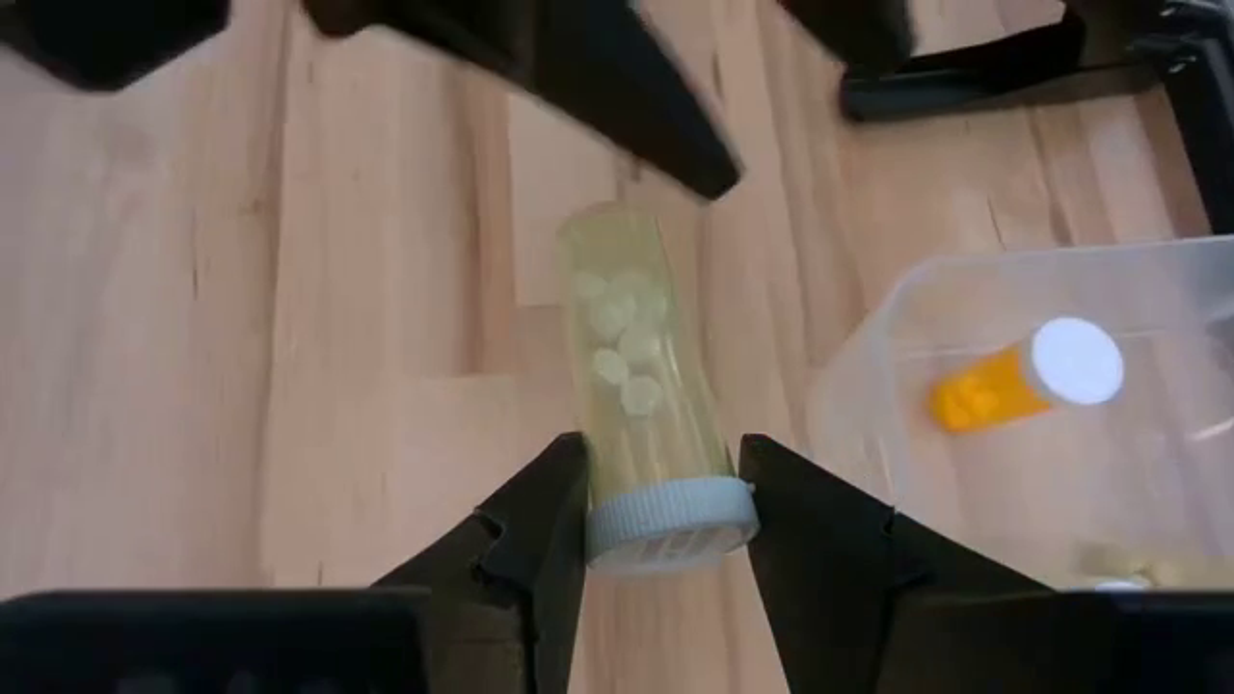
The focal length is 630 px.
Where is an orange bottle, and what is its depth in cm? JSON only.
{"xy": [1013, 386], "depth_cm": 18.8}
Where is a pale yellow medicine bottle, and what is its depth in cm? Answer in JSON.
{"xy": [641, 394], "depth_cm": 10.1}
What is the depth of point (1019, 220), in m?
0.26
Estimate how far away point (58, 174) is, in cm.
24.6
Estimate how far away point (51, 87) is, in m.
0.26
